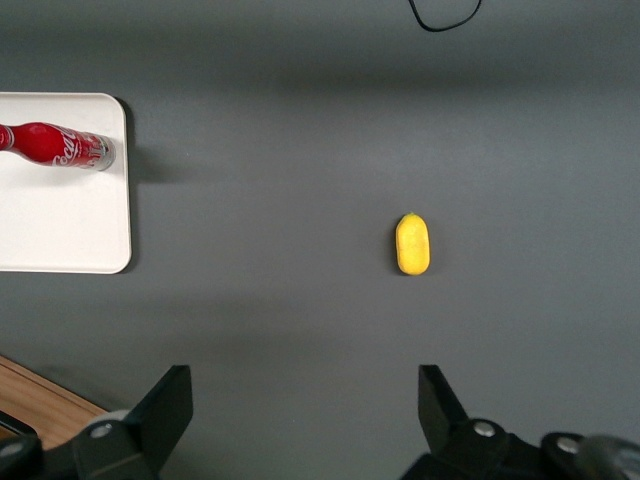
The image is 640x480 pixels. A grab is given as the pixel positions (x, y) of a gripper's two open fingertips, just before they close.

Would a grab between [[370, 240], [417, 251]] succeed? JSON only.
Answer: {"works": false, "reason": "finger_hits_object"}

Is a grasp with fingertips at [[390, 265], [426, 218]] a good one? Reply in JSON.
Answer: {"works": true}

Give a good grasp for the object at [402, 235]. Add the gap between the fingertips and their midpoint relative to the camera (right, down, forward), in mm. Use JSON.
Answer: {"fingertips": [[388, 245], [431, 241]], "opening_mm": 63, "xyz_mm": [124, 4, 561]}

